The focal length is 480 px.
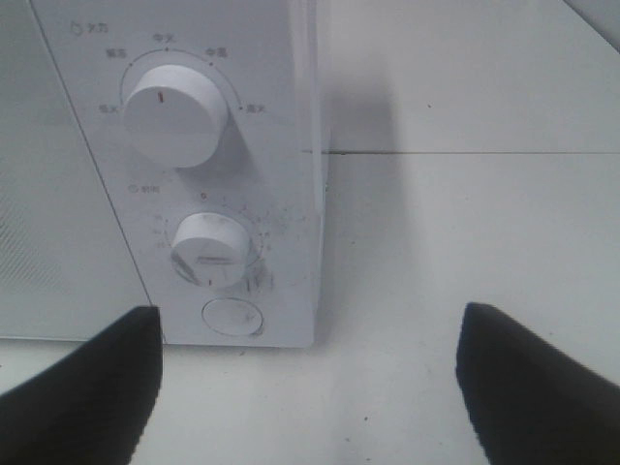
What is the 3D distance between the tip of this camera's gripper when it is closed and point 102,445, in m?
0.051

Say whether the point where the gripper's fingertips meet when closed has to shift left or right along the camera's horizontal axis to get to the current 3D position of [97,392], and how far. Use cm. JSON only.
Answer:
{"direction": "left", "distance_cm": 3.8}

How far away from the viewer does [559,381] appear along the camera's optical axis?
0.082 meters

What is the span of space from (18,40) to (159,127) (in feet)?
0.206

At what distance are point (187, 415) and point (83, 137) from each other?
0.560ft

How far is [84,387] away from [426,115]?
52.0cm

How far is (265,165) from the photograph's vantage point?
0.212m

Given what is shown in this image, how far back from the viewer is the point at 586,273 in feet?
1.193

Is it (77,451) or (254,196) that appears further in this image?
(254,196)

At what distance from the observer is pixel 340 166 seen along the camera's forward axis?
1.570ft

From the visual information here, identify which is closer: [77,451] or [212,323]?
[77,451]

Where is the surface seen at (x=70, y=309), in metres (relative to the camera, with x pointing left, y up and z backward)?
(0.143, -0.057, -0.290)

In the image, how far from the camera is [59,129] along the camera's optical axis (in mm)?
209

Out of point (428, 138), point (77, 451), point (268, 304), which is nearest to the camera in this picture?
point (77, 451)

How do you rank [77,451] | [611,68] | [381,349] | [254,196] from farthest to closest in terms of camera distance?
[611,68] > [381,349] > [254,196] > [77,451]

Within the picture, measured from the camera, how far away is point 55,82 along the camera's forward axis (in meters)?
0.195

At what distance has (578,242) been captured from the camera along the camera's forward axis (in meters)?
0.389

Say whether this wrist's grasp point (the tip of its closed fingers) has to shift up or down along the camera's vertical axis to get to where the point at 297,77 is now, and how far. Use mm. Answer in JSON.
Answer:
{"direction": "up", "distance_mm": 85}

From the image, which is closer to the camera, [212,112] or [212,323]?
[212,112]

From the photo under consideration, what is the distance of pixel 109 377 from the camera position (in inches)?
3.56

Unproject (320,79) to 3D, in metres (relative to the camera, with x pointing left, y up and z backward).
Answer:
(-0.007, 0.084, -0.304)

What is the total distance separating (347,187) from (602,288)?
21.7 cm

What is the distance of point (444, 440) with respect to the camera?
27.0 cm

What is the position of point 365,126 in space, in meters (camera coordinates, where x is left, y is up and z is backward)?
(-0.062, 0.097, -0.536)

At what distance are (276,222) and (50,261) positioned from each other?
5.11 inches

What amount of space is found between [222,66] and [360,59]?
0.527 metres

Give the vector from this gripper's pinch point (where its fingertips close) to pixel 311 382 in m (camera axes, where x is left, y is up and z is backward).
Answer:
(-0.001, -0.073, -0.179)
